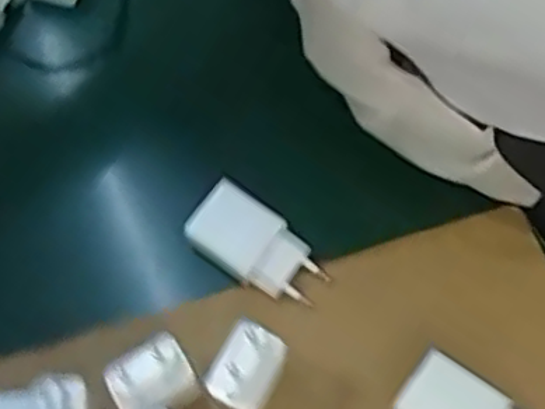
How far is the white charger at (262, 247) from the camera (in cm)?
45.3
